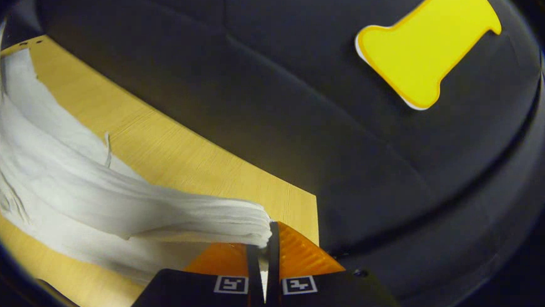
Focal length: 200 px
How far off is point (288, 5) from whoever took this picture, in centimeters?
17.8
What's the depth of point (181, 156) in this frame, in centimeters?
32.3
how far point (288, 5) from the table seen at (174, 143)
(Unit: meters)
0.315
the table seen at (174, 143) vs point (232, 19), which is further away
table seen at (174, 143)
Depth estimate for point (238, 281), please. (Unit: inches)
2.6
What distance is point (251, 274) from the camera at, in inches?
3.0
